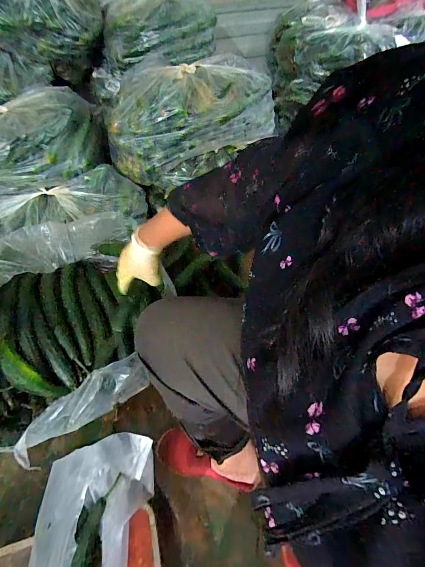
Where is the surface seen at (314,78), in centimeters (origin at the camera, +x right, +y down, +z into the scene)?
(36.1, -74.2, 97.3)

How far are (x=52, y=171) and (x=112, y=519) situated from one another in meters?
0.73

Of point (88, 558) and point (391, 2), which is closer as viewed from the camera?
point (88, 558)

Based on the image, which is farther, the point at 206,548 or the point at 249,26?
the point at 249,26

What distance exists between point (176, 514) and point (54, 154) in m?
0.87

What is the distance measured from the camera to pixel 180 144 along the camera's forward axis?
75.5cm

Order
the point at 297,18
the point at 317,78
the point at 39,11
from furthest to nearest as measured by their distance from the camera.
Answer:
1. the point at 297,18
2. the point at 317,78
3. the point at 39,11

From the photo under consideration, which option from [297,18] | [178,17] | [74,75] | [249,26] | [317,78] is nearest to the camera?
[178,17]

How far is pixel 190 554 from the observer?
25.55 inches

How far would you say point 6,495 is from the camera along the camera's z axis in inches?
27.64

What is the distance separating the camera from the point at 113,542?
0.49 meters

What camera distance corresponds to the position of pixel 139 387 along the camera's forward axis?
0.63m

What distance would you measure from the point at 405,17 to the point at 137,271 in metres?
1.67

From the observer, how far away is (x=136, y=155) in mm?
752

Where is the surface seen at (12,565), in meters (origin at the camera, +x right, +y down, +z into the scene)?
(-0.345, 0.466, 0.560)

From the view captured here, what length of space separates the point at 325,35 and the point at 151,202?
0.85 m

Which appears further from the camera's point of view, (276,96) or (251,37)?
(251,37)

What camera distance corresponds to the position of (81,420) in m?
0.57

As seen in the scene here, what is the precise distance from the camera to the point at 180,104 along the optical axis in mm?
693

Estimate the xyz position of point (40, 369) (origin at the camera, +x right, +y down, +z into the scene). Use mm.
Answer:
(-335, 156, 580)

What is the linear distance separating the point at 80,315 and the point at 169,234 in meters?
0.33

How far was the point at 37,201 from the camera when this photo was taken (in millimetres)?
745

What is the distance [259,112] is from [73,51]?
1.979 feet
